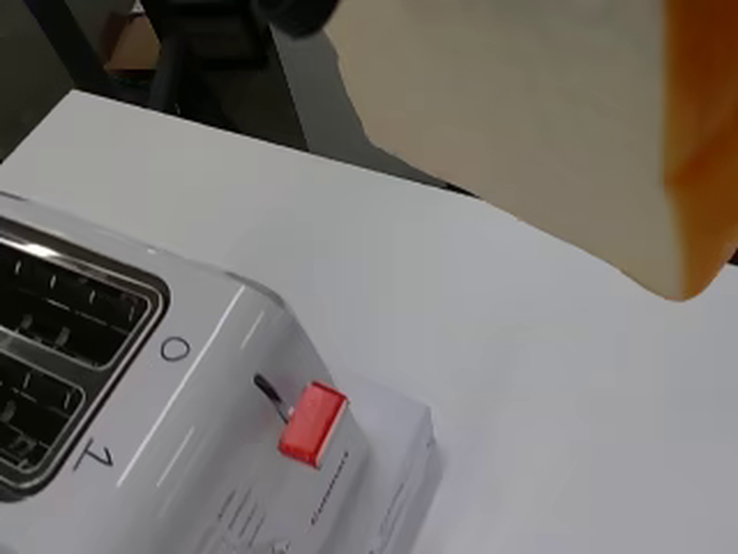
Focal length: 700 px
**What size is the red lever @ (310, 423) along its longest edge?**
1.4 in

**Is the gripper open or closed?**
Can't tell from this view

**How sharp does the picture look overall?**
The picture is somewhat soft and blurry, with little fine detail.

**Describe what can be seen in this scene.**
A pale toaster with dark slots and a red lever sits on a white table at the lower left. What looks like a slice of bread with an orange-brown crust fills the upper right, close to the camera. The area beyond the table is dark.

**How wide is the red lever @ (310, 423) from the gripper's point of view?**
0.8 in

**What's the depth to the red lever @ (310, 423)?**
12.7 in

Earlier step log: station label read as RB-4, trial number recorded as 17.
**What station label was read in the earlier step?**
The station label was read as RB-4.

